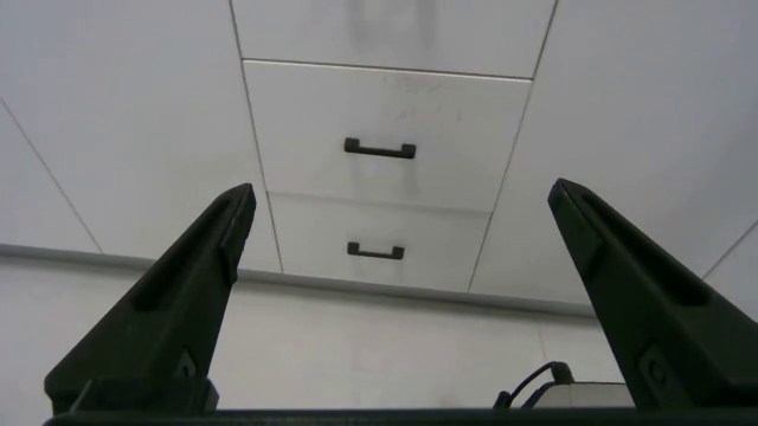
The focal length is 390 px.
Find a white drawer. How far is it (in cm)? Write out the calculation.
Position in the image: (464, 36)
Edges: (239, 38), (543, 38)
Apparent size = 543 − 239 = 304 px
Physical size ≈ 36.6 cm
Depth = focal length × physical size ÷ apparent size = 390 × 36.6 ÷ 304 = 47.0 cm
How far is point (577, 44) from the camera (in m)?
0.448
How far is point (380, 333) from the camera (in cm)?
79.2
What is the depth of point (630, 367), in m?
0.092
